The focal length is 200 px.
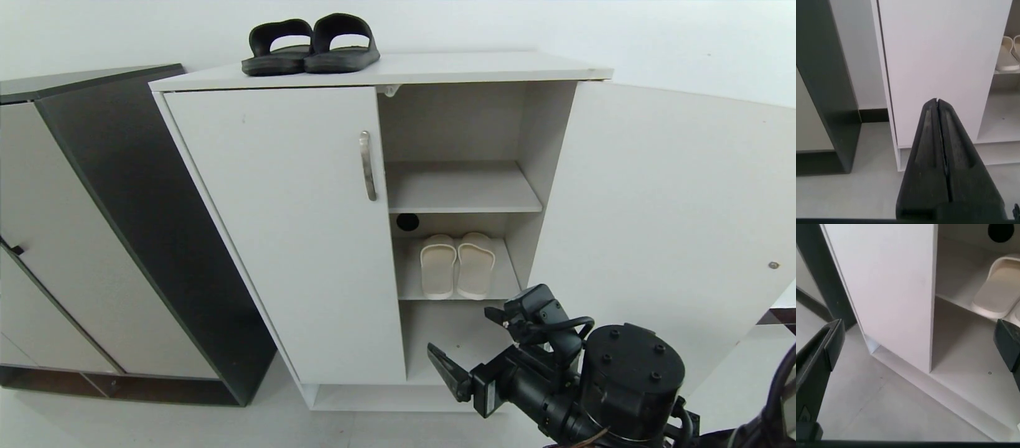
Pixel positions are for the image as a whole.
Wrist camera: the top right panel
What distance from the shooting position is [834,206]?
1.990 ft

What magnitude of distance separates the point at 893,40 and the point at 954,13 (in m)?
0.120

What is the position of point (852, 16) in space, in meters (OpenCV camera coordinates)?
(-0.161, -0.280, 0.610)

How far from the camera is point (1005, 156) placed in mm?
663

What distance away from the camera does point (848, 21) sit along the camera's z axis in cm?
62.0

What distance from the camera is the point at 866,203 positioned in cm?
60.7

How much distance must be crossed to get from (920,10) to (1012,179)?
22.66 inches

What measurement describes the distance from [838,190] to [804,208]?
0.098 meters

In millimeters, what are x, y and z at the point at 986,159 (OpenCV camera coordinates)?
(264, 161, 666)

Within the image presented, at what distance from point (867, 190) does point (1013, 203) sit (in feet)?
1.452

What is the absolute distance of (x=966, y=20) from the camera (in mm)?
363

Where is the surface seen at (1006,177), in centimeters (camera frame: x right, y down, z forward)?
(32.2, 21.3, 63.9)

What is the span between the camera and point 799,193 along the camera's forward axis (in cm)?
63.9

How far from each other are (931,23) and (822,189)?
1.893ft

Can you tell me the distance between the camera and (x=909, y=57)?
40.9 cm

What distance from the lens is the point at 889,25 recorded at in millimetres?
370

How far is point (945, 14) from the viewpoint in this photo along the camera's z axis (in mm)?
357
